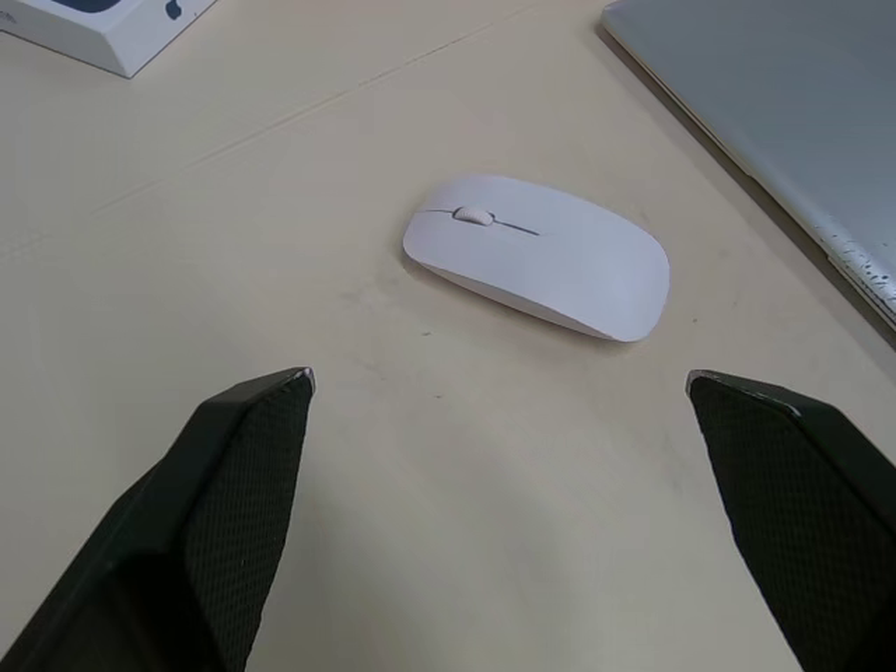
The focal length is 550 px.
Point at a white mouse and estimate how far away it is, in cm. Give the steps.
Position in the image: (534, 248)
Edges: (422, 208), (665, 296)
Span in the image = √((665 - 422)² + (296 - 208)²) = 258 px
Physical span ≈ 10.6 cm
Distance from the camera = focal length × physical span / span in the image = 550 × 10.6 / 258 = 22.6 cm
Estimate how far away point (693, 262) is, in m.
0.224
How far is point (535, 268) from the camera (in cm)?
21.8
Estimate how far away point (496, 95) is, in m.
0.283
